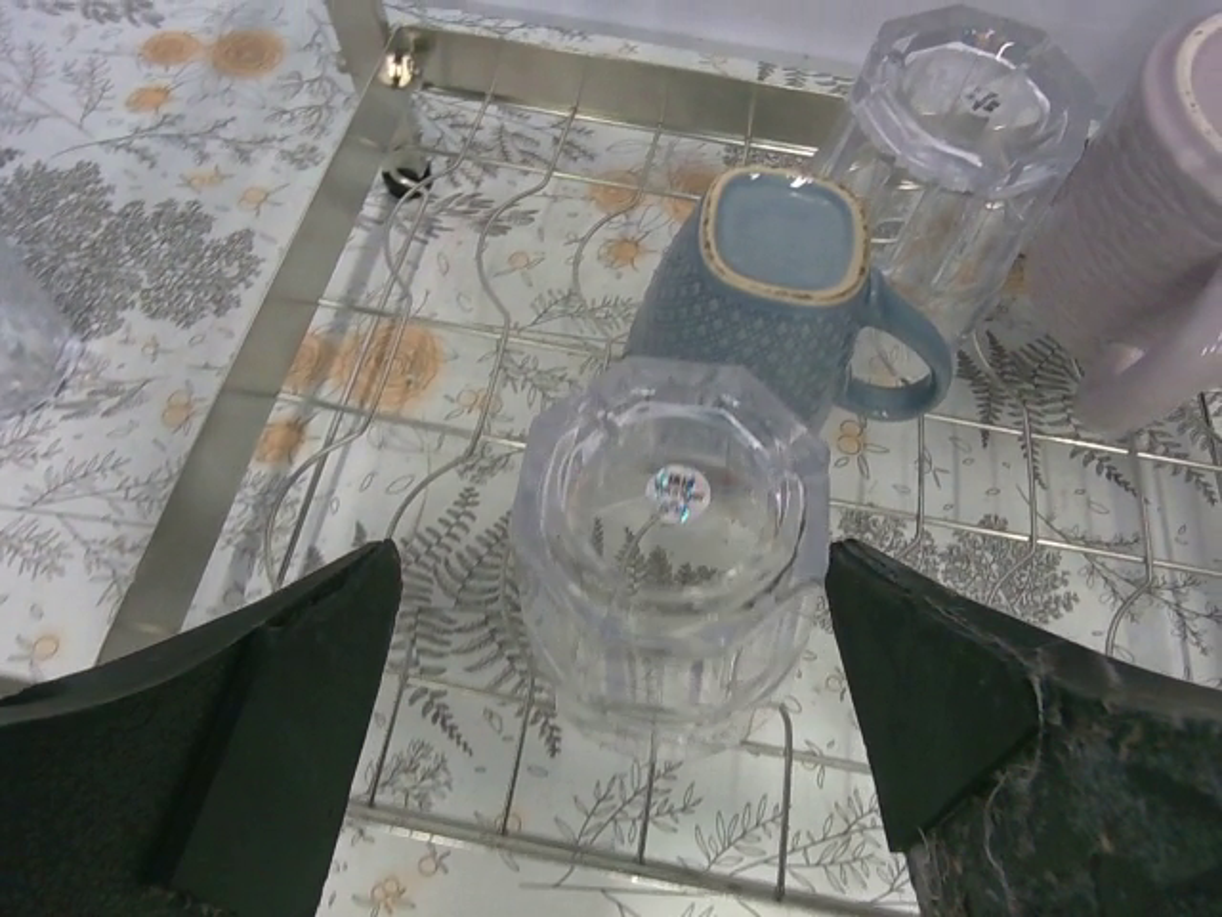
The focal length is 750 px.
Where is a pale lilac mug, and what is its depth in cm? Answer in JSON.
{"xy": [1165, 249], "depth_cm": 21.9}
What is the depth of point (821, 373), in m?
0.193
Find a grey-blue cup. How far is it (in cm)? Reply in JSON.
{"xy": [774, 277], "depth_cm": 17.6}
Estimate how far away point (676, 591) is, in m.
0.143
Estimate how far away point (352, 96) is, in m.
0.387
